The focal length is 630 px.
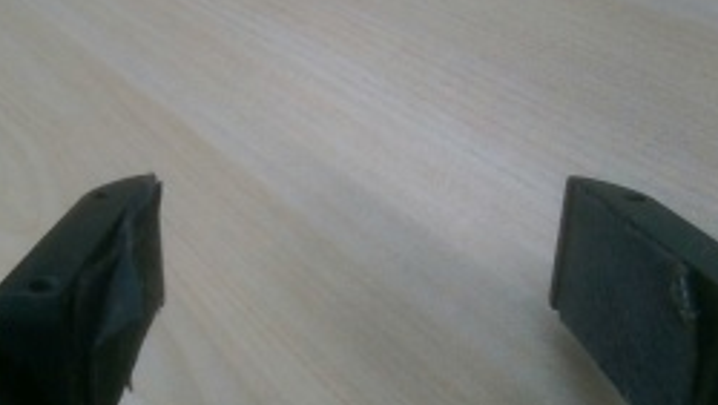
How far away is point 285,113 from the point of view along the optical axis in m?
0.16

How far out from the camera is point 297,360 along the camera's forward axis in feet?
0.44

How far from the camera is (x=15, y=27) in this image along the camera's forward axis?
8.16 inches

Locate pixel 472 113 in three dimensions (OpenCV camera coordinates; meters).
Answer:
(0.026, -0.020, 0.145)

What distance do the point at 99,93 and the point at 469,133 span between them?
11.2 centimetres

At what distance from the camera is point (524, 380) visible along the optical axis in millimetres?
121

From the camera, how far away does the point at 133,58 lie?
183mm

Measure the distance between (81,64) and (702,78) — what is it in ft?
0.55

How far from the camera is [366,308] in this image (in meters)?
0.14

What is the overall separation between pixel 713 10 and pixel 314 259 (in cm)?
10.1

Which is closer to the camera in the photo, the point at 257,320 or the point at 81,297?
the point at 81,297

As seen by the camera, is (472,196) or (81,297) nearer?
(81,297)

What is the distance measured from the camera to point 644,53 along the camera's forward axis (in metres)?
0.14

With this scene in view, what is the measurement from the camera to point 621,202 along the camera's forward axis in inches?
3.38

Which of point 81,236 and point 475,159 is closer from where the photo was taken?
point 81,236

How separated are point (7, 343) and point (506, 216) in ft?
0.32

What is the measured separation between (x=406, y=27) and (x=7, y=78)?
0.445ft

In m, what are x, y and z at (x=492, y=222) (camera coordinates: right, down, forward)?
(0.028, 0.004, 0.134)

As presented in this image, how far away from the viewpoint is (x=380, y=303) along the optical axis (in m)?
0.13

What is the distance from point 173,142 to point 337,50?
0.166 ft

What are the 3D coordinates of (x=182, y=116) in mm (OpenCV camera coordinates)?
(-49, -24, 169)
